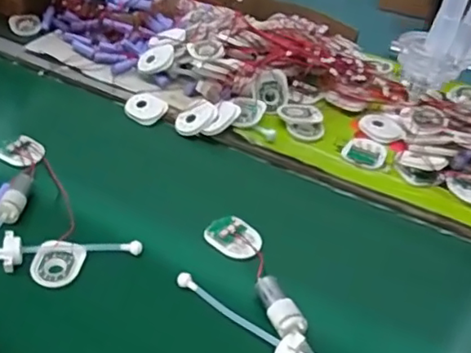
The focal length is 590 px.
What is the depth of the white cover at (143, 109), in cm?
83.0
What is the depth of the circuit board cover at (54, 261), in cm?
58.2
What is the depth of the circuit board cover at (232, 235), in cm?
62.1
